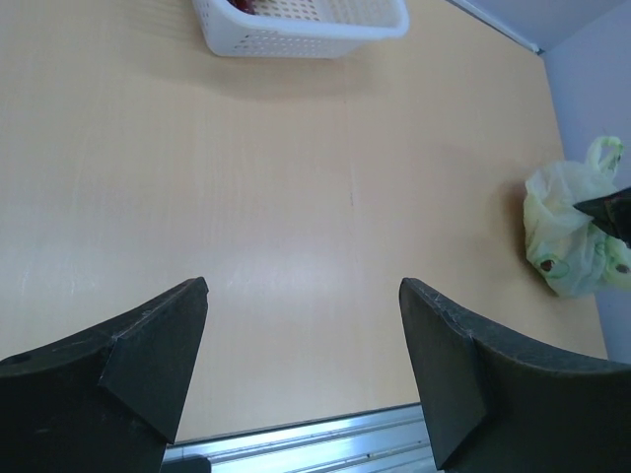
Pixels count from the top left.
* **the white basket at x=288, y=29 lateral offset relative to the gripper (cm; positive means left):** 2
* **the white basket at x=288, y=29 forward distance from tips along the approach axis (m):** 0.30
